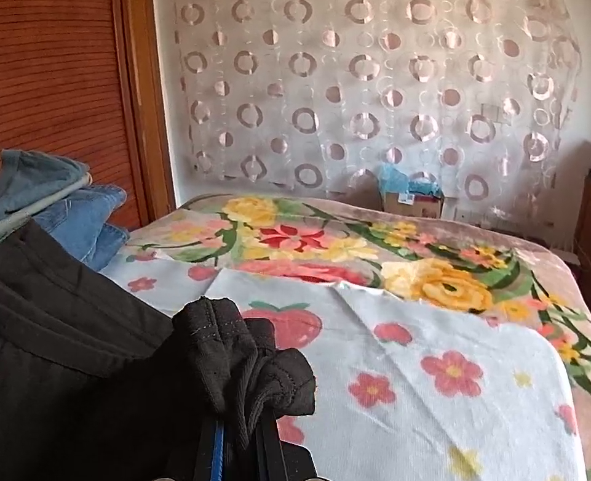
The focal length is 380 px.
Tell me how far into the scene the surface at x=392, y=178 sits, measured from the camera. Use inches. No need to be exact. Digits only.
75

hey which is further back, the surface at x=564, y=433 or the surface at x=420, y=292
surface at x=420, y=292

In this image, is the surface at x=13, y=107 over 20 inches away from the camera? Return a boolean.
true

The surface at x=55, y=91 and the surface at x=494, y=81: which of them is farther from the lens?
surface at x=494, y=81

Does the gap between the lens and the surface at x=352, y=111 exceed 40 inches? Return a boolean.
true

